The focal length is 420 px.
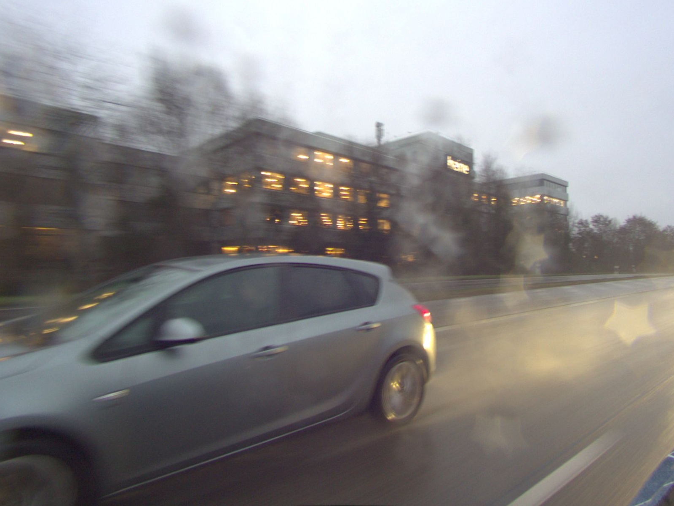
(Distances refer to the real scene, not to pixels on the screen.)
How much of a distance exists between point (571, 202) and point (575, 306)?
52.1 meters

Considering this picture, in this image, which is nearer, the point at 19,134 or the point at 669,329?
the point at 669,329

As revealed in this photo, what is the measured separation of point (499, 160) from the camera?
1943 inches

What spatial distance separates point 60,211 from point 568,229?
5837 centimetres

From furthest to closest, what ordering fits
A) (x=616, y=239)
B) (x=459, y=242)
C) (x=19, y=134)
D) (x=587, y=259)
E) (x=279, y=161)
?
(x=616, y=239), (x=587, y=259), (x=459, y=242), (x=279, y=161), (x=19, y=134)

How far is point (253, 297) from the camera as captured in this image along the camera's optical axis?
4262 millimetres

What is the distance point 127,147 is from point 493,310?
19012 mm

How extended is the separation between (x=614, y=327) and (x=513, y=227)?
45.6 m

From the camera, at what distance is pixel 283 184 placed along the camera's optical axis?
81.4 ft

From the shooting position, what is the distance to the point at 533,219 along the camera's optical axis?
56.0 m

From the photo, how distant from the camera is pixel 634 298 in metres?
13.6

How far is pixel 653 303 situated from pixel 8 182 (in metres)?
22.4

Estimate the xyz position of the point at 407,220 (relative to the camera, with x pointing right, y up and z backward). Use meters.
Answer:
(6.36, 2.76, -37.00)

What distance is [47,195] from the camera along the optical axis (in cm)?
1665

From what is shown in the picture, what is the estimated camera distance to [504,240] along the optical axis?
1982 inches

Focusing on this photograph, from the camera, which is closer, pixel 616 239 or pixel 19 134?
pixel 19 134

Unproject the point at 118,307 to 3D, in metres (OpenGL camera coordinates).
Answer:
(-1.84, -0.44, -3.58)

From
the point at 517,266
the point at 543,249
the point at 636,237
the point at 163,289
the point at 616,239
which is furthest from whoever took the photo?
the point at 636,237

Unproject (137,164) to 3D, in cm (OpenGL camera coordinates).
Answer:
(-982, 420, -2080)

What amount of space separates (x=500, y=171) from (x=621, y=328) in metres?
43.4

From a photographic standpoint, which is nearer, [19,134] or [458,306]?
[458,306]

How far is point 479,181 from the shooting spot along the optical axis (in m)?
39.6

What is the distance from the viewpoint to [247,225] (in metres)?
23.8
